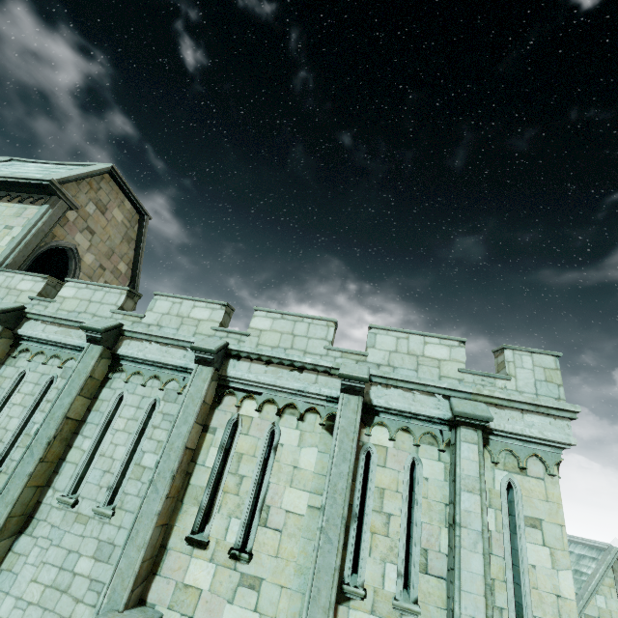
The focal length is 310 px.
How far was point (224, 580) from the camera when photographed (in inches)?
237

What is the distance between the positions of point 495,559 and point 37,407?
11.3 m

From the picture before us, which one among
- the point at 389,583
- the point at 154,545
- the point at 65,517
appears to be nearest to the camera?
the point at 389,583

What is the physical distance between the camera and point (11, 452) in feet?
25.0

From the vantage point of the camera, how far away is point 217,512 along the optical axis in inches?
260

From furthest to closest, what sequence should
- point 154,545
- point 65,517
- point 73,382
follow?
1. point 73,382
2. point 65,517
3. point 154,545

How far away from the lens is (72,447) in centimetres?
754

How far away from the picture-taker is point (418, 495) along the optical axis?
6.38 meters

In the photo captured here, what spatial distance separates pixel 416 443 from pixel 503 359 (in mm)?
2996

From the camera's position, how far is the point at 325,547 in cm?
568

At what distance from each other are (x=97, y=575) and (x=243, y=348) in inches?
210

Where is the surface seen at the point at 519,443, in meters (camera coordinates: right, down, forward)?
(4.51, 2.89, 6.63)

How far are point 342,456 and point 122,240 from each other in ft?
50.4

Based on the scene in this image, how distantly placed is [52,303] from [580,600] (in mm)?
30850

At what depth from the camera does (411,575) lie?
19.1 feet

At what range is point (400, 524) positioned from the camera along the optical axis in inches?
244

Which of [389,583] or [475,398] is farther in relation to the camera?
[475,398]

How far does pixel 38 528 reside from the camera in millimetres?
6727

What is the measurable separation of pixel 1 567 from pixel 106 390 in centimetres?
379

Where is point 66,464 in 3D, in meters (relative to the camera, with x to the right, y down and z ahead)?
(-5.77, 3.71, 7.35)

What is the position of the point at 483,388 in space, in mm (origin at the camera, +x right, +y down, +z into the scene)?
(3924, 1794, 6957)

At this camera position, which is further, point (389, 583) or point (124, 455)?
point (124, 455)

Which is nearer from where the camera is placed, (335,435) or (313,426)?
(335,435)
